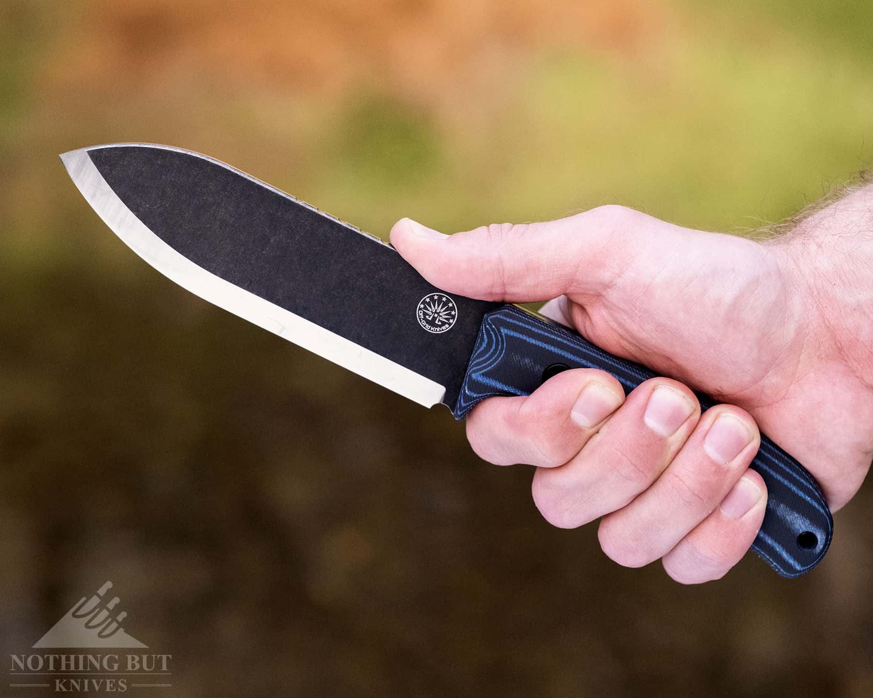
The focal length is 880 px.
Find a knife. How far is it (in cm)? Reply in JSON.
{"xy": [375, 305], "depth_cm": 27.3}
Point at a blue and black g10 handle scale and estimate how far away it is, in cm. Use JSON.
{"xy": [558, 350], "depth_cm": 26.8}
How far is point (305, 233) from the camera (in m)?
0.27
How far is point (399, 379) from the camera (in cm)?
27.6
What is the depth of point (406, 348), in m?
0.28
